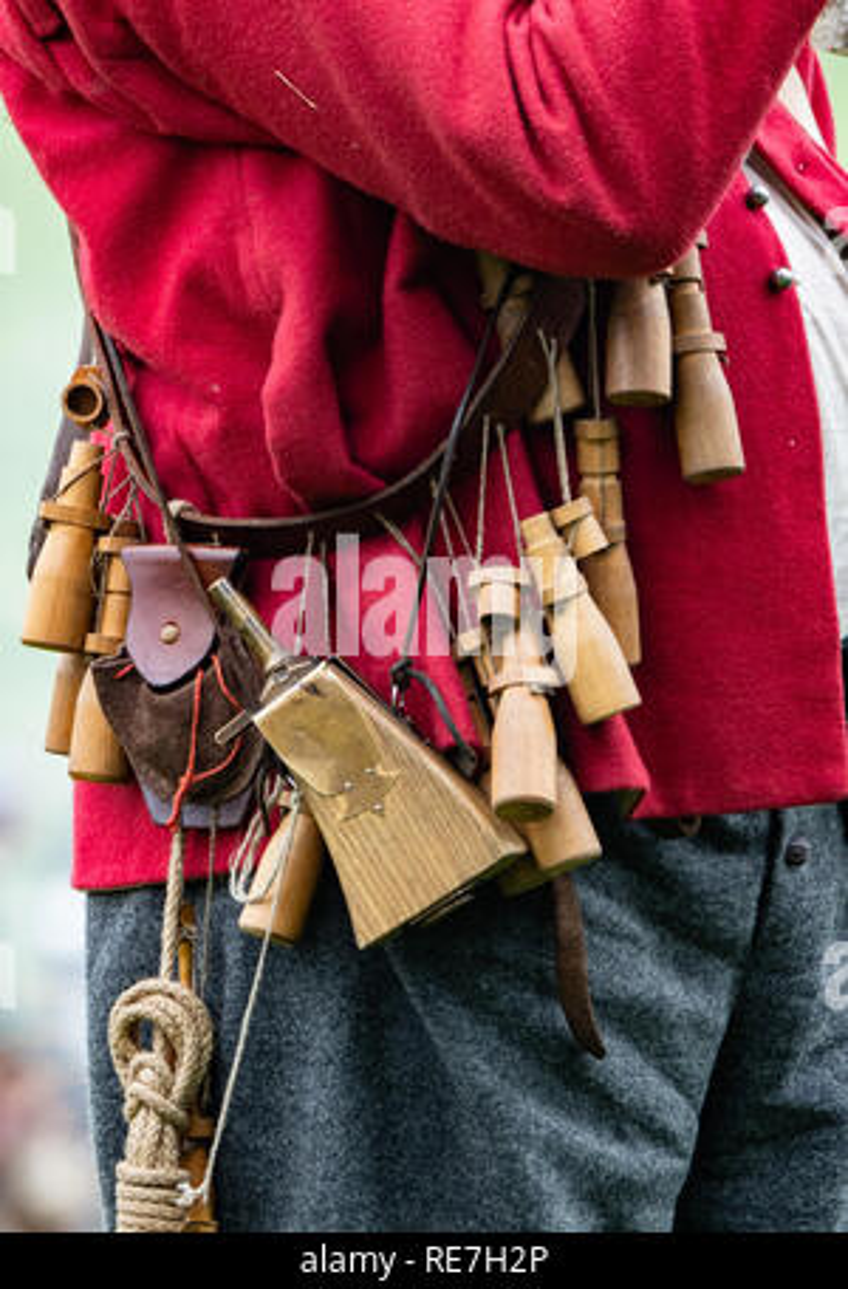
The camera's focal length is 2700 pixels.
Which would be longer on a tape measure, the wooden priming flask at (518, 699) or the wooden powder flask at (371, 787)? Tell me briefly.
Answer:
It'd be the wooden powder flask.
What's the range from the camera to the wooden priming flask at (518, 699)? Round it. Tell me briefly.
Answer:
Roughly 4 ft from the viewpoint.
